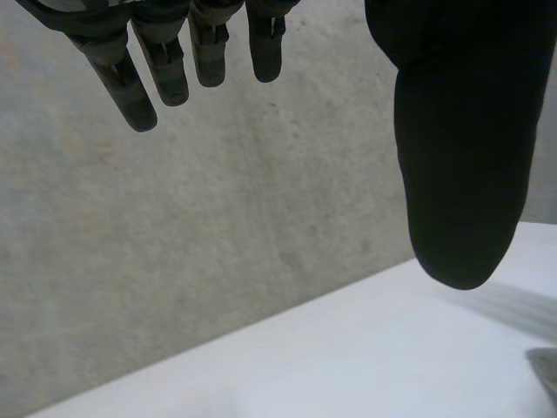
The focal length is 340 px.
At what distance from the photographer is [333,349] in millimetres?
573

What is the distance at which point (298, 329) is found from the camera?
65.2cm

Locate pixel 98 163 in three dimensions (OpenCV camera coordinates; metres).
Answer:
(-0.320, -0.086, 0.601)

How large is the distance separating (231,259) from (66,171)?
33.5 cm

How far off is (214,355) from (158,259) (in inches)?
8.19

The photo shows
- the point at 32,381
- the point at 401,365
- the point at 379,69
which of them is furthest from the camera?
the point at 379,69

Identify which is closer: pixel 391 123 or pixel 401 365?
pixel 401 365

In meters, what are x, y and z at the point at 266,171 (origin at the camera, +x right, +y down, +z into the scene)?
(-0.026, -0.082, 0.702)

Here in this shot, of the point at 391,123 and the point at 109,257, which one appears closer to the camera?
the point at 109,257

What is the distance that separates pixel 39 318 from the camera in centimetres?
58.8

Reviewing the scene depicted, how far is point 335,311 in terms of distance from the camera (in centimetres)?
68.4

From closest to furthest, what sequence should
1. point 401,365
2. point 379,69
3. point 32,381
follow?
point 401,365 < point 32,381 < point 379,69

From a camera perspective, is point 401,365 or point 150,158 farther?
point 150,158

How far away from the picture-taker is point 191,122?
2.125 ft

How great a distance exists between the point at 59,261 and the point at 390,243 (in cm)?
68.4

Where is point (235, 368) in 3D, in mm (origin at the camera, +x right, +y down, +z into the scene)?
(-75, 268, 581)

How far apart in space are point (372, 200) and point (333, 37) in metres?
0.368

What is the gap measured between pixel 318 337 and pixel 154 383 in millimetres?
296

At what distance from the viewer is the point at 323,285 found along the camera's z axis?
2.495 ft

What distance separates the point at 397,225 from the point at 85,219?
25.97 inches

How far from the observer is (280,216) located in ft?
2.356

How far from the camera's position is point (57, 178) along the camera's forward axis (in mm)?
582

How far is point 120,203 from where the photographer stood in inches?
24.29
